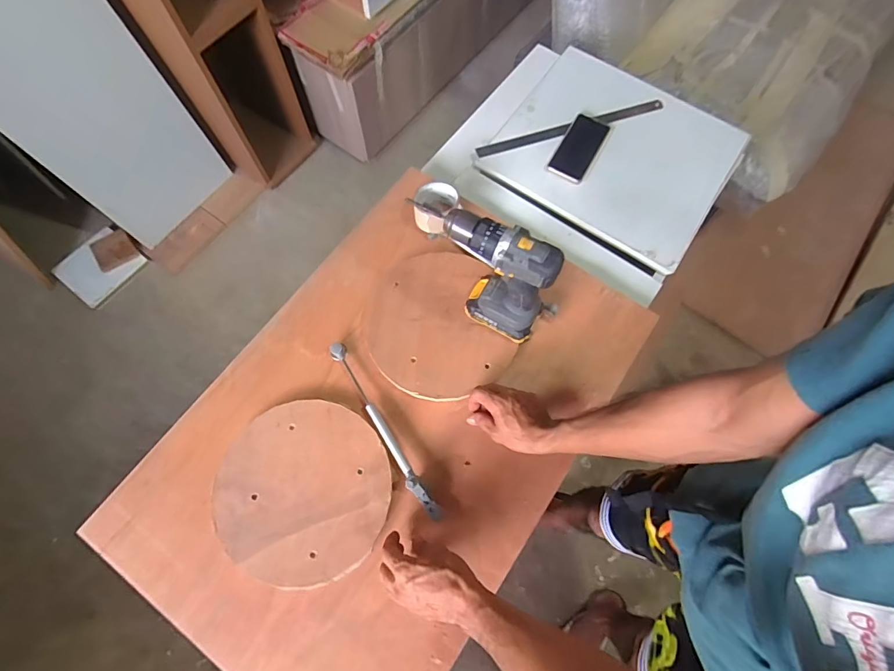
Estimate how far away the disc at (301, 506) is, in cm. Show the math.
Edge pixels: (301, 399), (301, 589)
Real span ≈ 28.8 cm
Span in the image = 589 - 399 = 190 px
Focal length ≈ 430 px
Distance = focal length × real span / span in the image = 430 × 28.8 / 190 = 65.2 cm
